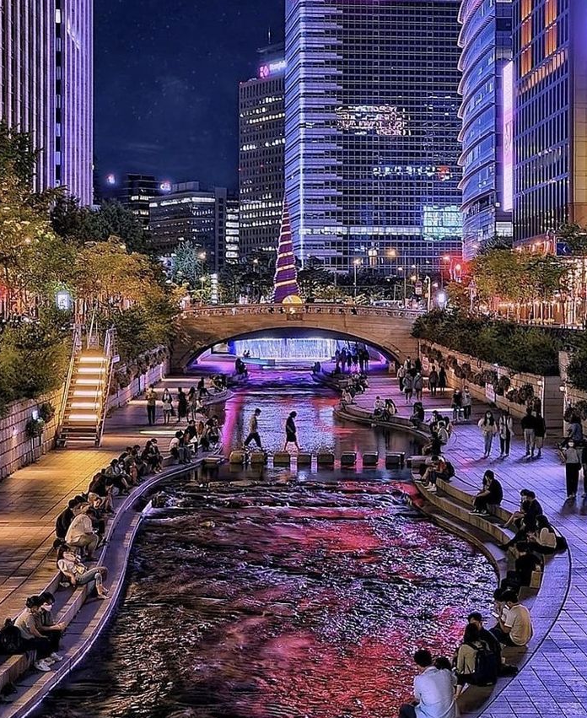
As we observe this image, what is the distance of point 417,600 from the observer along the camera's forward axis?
2058cm

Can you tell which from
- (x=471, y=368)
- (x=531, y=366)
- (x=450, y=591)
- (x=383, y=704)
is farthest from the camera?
(x=471, y=368)

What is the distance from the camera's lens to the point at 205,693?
15.9 meters

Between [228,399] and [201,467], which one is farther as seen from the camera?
[228,399]

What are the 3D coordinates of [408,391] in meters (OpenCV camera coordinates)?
(6.50, 1.86, 58.84)

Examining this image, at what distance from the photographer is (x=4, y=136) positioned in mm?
43364

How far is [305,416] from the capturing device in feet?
188

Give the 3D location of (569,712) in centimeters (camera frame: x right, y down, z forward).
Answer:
(351, 449, 1328)

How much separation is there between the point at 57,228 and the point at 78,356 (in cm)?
2720

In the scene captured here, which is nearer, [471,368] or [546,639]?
[546,639]

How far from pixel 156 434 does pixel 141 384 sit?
22612mm

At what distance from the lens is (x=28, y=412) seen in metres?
34.0

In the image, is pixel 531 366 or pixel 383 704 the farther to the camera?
pixel 531 366

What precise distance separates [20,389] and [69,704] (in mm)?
19250

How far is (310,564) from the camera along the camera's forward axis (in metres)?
23.6

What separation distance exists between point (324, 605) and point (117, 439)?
22292 mm

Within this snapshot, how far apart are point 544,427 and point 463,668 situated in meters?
21.3

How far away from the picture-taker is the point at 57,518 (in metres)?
23.1

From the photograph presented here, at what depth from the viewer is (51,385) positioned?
119 feet

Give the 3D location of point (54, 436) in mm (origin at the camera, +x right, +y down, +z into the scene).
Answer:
(-8823, 2864, 38374)

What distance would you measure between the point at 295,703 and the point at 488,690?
2981mm

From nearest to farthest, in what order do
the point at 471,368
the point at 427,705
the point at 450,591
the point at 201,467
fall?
1. the point at 427,705
2. the point at 450,591
3. the point at 201,467
4. the point at 471,368

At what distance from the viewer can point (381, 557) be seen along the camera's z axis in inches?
955
